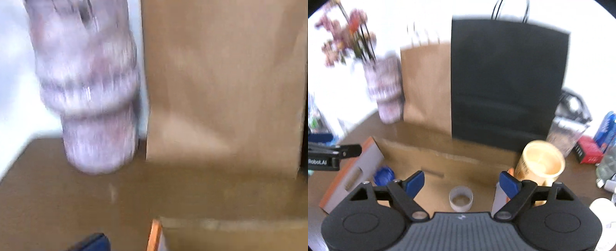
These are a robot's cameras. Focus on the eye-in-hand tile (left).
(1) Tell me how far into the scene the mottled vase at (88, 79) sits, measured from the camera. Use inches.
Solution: approximately 15.3 inches
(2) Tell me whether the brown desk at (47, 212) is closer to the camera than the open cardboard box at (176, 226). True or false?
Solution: false
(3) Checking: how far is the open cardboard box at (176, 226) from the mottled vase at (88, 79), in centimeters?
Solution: approximately 19.7 centimeters
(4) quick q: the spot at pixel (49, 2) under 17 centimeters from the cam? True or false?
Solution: false
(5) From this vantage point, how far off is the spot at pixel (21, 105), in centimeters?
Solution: approximately 58.4 centimeters
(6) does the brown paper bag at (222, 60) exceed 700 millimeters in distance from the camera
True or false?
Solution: false
